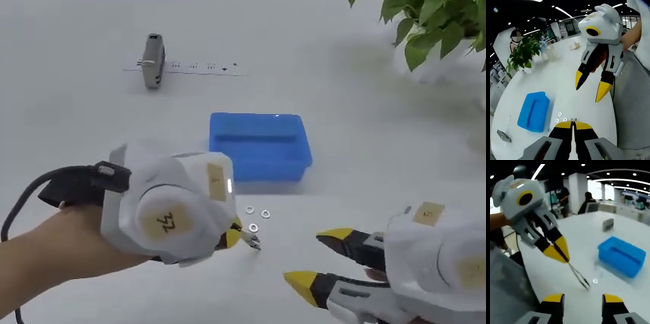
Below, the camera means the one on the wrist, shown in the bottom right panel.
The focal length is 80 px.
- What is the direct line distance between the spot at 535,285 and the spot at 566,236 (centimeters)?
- 33.3cm.
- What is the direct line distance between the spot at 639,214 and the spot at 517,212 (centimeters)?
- 282.1cm.
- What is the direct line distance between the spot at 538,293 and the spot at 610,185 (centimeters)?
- 657.2cm.
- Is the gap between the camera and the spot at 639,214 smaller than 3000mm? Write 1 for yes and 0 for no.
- 1
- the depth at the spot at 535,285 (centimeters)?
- 23.6cm.
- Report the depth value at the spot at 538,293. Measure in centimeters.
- 21.0cm.
